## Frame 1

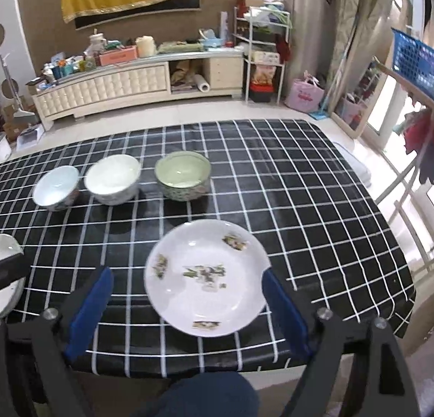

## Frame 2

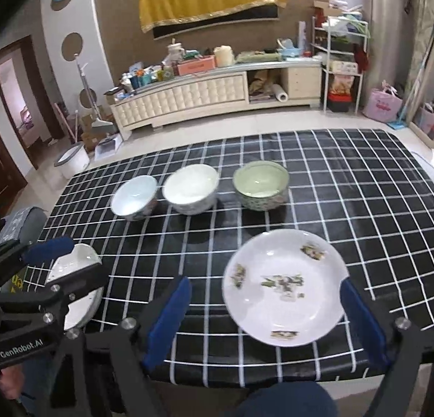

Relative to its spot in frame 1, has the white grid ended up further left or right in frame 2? right
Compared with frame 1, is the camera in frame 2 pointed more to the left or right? left
